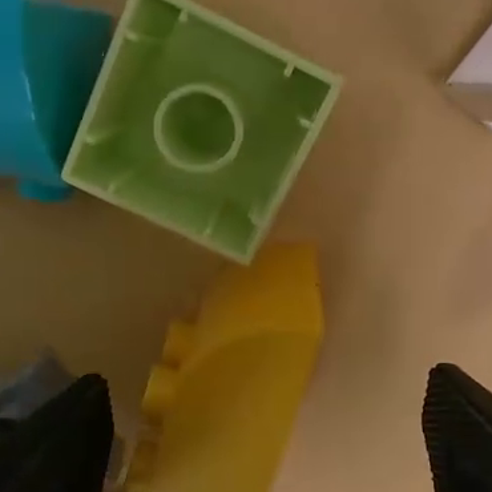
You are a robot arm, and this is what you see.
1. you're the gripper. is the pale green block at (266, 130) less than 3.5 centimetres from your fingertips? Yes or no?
No
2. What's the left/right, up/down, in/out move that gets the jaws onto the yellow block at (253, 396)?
The yellow block at (253, 396) is 0.2 centimetres to the left, 1.1 centimetres up and 1.0 centimetres back.
